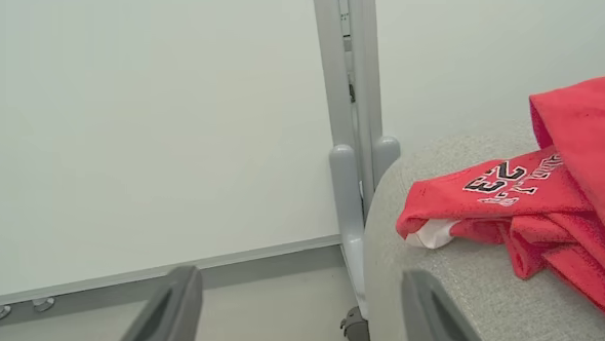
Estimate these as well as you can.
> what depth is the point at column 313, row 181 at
Approx. 0.803 m
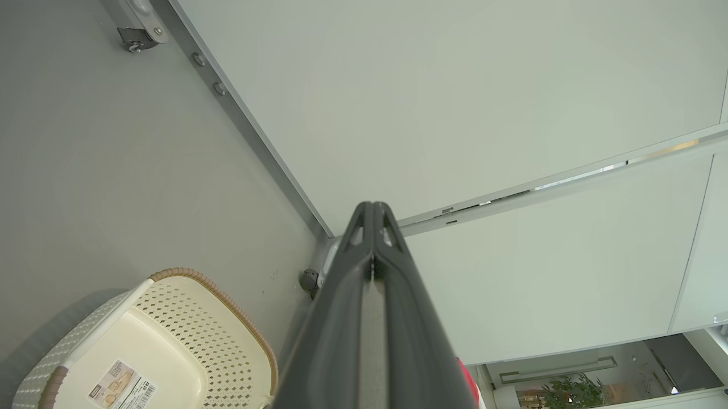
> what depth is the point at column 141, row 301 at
Approx. 0.418 m
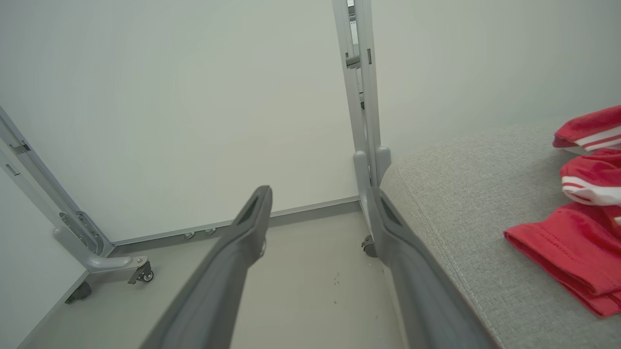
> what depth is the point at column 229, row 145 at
Approx. 0.690 m
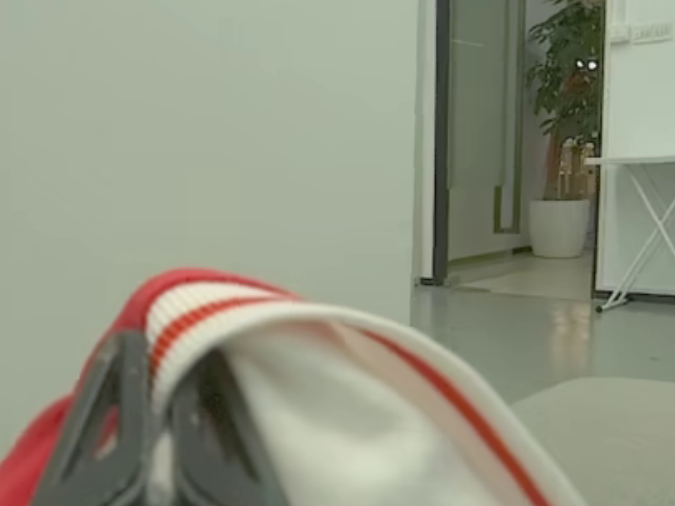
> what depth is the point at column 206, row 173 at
Approx. 1.075 m
